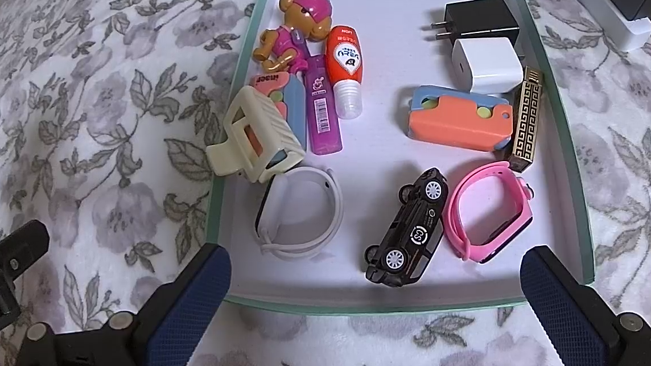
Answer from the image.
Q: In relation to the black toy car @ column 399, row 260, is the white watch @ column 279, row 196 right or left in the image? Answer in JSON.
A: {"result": "left"}
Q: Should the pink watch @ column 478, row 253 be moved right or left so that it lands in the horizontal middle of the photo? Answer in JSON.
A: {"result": "left"}
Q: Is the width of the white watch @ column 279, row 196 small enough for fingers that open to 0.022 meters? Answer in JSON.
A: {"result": false}
